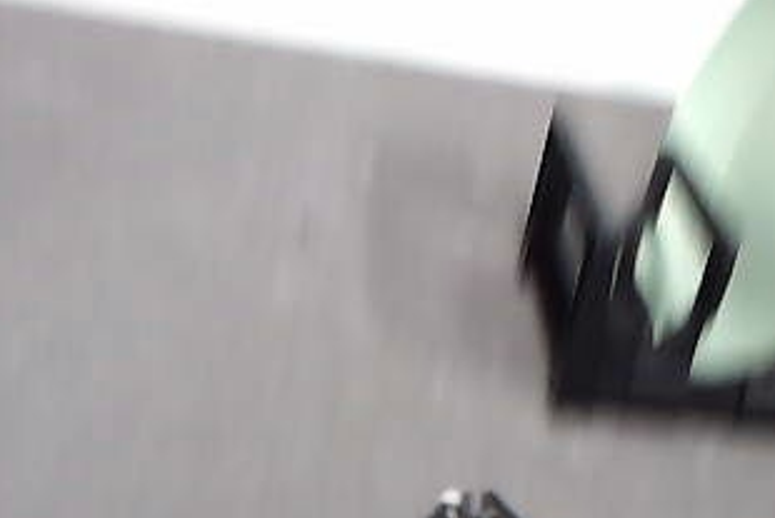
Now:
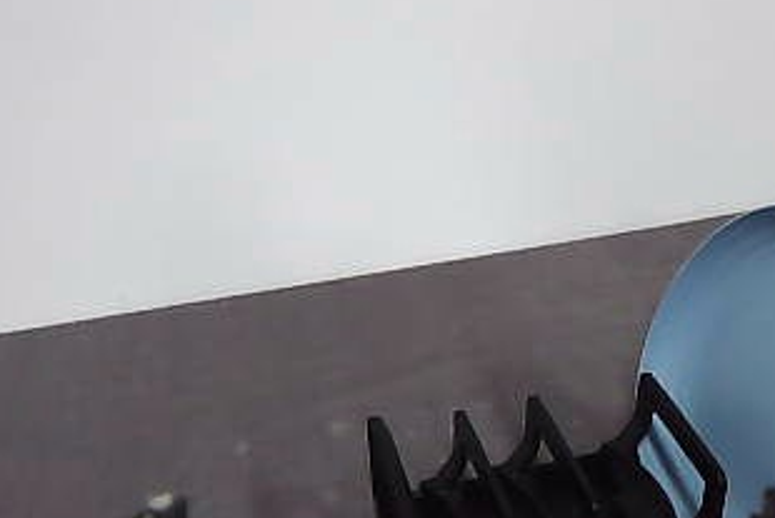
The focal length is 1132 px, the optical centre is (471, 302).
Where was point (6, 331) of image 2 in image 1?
[128, 19]
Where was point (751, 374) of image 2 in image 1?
out of view
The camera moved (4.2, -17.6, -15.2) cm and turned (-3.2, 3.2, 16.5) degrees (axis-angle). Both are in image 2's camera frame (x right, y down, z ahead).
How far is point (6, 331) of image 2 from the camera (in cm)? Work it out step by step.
Match in image 1: (128, 19)
Lens distortion: small
Corrected for the turn = (128, 19) rotated by (3.2, -3.2, -16.5) degrees = (-25, 68)
Shift in y = 68 - 331 = -263 px
Pixels from centre = 68 - 302 = -234 px
Depth = (focal length * move down - pixels from centre * move ahead) / shift = (1132 * (-17.6) - (-234) * (-15.2)) / (-263) = (-19923.2 - 3556.8) / (-263) = -23480 / (-263) = 89.3 cm
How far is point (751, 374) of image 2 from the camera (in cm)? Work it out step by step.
Match in image 1: out of view, so can't triangulate
Depth ≈ 65.8 cm
